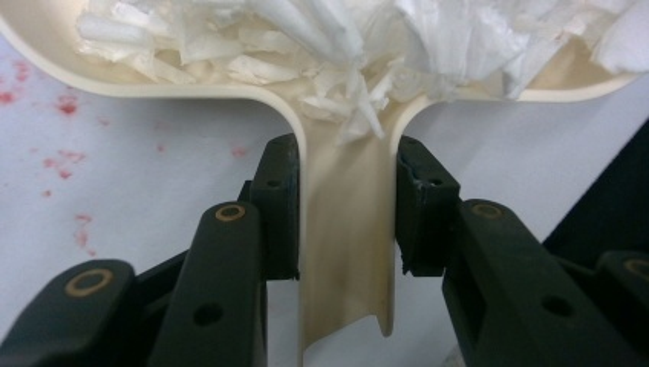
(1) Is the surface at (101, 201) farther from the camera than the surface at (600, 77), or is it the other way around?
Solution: The surface at (101, 201).
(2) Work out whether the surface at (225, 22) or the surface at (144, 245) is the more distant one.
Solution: The surface at (144, 245).
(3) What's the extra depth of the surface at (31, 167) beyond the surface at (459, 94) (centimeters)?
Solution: 2.2 cm.
